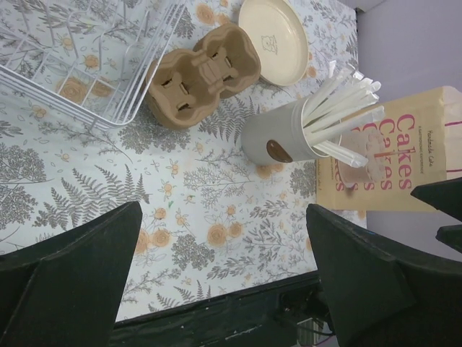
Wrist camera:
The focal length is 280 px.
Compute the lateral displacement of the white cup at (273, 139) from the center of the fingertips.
It's 8.2 cm right.
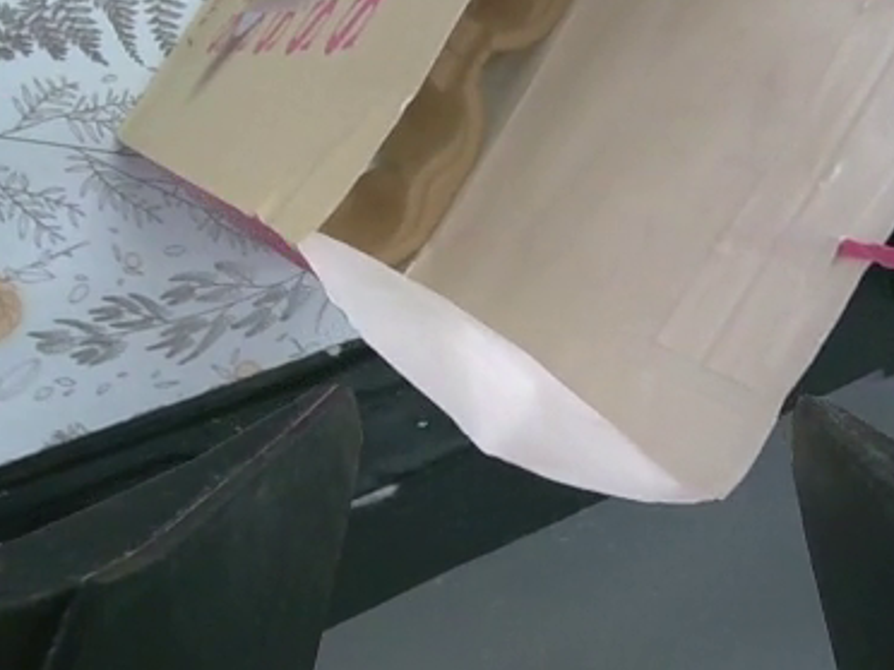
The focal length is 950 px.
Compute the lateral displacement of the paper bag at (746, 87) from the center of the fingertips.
It's 4.9 cm right.
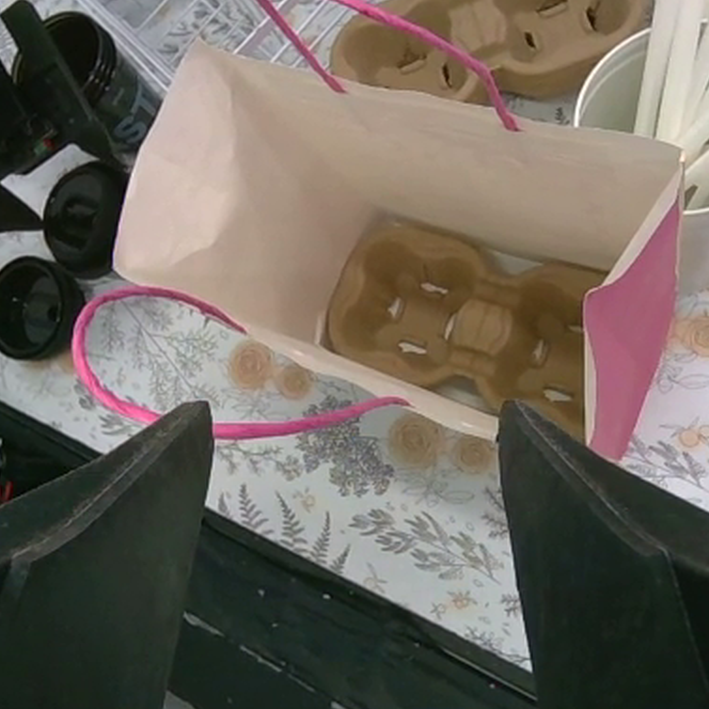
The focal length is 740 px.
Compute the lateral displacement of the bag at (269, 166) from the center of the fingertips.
It's 4.7 cm left.
